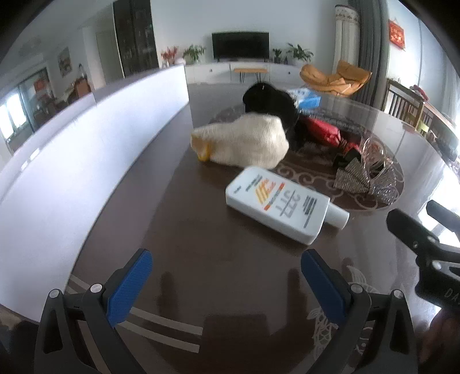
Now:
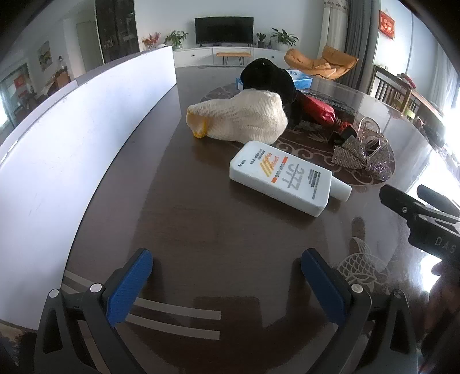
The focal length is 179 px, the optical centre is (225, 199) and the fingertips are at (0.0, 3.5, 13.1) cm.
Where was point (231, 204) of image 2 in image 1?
[228, 228]
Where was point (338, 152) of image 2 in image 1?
[340, 175]
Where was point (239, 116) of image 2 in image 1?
[238, 142]
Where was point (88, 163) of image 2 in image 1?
[97, 181]
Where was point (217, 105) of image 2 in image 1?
[218, 130]
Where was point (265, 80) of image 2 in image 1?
[264, 105]
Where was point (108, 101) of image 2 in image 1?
[118, 122]
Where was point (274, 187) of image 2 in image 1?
[265, 215]
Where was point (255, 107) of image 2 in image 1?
[253, 132]
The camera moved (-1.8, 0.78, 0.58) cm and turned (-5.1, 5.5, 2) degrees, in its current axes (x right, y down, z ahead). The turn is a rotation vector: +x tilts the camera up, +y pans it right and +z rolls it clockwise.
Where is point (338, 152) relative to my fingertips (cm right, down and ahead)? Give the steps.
Match in image 1: (340, 175)
Lens distortion: too large to triangulate
Depth ≈ 16.9 cm
Right of the camera ≈ 12.8 cm
Down from the camera ≈ -5.4 cm
Offset = (right, down, depth) − fingertips = (12.8, -5.4, 16.9) − (0.0, 3.5, 13.1) = (12.8, -8.9, 3.8) cm
Would closing now pinch that exact spot? no
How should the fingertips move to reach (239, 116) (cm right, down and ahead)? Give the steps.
Match in image 1: (238, 142)
Lens distortion: small
With the camera's turn undone = (238, 142) rotated by (5.1, -5.5, -2) degrees = (219, 124)
Shift in x = 219 − 239 = -20 px
Pixels from centre = 219 − 225 = -6 px
Depth = (focal length × move right − pixels from centre × move ahead) / shift = (179 × (-1.8) − (-6) × 0.58) / (-20) = (-322.2 − (-3.48)) / (-20) = -318.72 / (-20) = 15.9 cm
Right of the camera ≈ 1.3 cm
Down from the camera ≈ -8.0 cm
Offset = (right, down, depth) − fingertips = (1.3, -8.0, 15.9) − (0.0, 3.5, 13.1) = (1.3, -11.5, 2.8) cm
Would closing now pinch that exact spot? no
